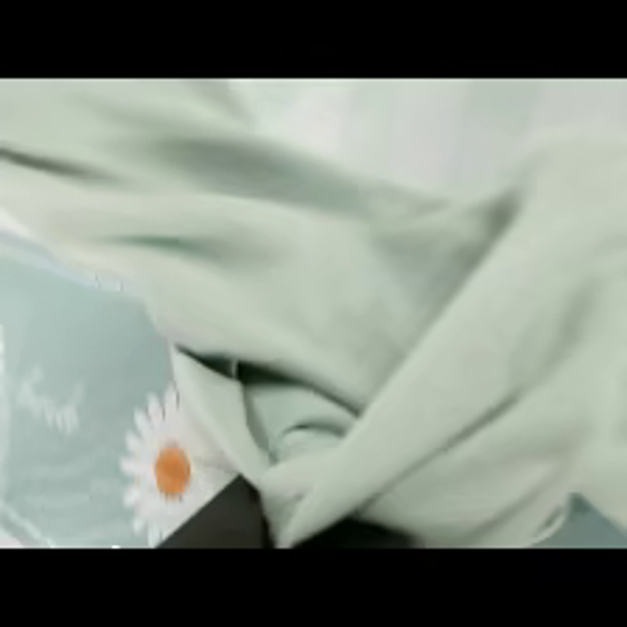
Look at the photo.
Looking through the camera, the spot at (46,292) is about 63 centimeters away.
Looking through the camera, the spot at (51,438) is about 62 centimeters away.
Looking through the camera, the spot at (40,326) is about 64 centimeters away.
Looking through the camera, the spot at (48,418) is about 63 centimeters away.
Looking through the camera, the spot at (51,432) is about 62 centimeters away.
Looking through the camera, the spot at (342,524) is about 14 centimeters away.
